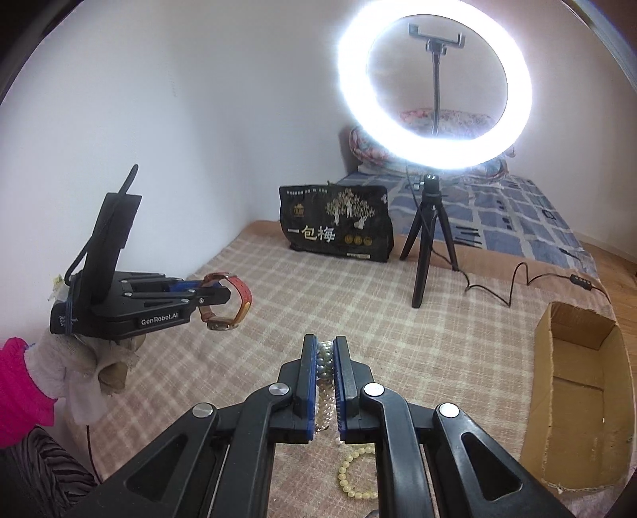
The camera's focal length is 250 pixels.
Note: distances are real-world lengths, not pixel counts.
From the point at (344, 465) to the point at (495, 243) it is 58.4 cm.
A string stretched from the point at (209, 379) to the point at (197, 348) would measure 6.8 cm.
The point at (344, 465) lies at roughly 19.6 cm from the camera.
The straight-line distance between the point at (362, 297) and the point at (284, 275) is 16.8 cm.
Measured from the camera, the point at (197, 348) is 35.2 cm away.
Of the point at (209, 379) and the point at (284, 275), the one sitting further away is the point at (284, 275).
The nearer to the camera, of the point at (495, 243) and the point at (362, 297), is the point at (362, 297).
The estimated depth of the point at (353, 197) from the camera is 43.9 cm.
